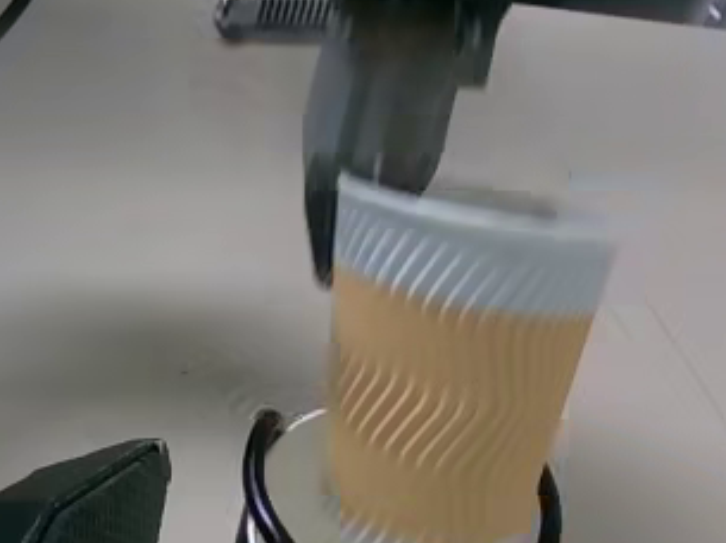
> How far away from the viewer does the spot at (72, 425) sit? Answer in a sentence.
From the lens, the spot at (72, 425) is about 39.6 cm away.
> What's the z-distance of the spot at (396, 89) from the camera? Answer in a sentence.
The spot at (396, 89) sits 24.4 cm from the camera.
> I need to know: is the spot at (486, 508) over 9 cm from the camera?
yes
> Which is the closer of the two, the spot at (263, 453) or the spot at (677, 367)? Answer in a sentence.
Between the spot at (263, 453) and the spot at (677, 367), the one closer to the camera is the spot at (263, 453).
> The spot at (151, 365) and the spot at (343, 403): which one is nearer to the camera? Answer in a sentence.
Of the spot at (151, 365) and the spot at (343, 403), the one in front from the camera's view is the spot at (343, 403).
